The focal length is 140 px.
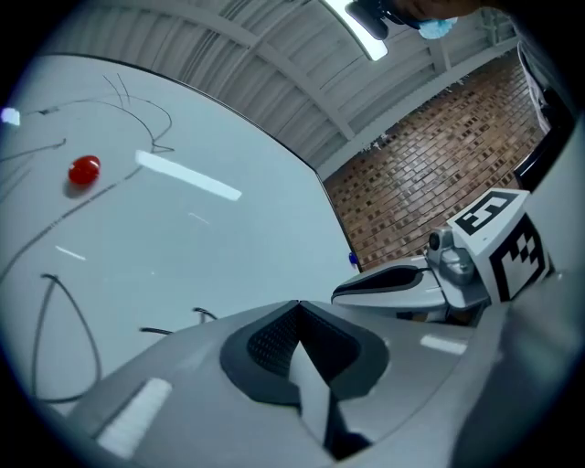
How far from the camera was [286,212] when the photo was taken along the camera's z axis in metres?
0.210

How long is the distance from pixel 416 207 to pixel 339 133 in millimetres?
1198

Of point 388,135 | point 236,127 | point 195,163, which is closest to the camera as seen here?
point 195,163

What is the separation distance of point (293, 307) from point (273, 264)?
0.053 m

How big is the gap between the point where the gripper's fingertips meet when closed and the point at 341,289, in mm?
52

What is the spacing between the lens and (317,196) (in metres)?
0.367

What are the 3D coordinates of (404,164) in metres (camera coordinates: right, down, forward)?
(0.902, -0.559, 0.900)

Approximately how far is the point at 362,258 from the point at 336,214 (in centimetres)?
81.6

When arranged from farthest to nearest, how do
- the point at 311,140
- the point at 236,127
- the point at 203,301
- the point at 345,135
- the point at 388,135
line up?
1. the point at 311,140
2. the point at 345,135
3. the point at 388,135
4. the point at 236,127
5. the point at 203,301

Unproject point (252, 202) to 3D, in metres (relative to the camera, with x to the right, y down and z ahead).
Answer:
(-0.053, -0.037, 0.166)

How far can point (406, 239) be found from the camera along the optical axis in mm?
835

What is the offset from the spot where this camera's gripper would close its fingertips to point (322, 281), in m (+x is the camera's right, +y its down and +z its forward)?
(0.029, 0.015, 0.073)

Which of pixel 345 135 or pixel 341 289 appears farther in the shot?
pixel 345 135

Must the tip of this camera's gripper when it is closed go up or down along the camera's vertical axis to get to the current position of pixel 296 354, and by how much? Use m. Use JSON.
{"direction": "down", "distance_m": 0.056}

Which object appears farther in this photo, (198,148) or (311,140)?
(311,140)

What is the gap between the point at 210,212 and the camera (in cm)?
11.5

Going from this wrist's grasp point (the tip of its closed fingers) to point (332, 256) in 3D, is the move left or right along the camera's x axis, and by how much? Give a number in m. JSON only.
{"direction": "right", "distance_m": 0.060}

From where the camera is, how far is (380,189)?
1.031 metres

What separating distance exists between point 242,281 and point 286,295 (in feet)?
0.156

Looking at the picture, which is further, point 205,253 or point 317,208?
point 317,208

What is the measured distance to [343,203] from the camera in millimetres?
1274

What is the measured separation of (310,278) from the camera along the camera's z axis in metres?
0.170

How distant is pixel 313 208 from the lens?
29.3 cm

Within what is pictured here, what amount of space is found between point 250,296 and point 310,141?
5.844ft

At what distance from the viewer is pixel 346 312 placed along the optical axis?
8.0cm

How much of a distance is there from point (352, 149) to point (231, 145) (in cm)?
152.3

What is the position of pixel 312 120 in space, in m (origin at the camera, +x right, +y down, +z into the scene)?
(0.184, -1.218, 1.249)
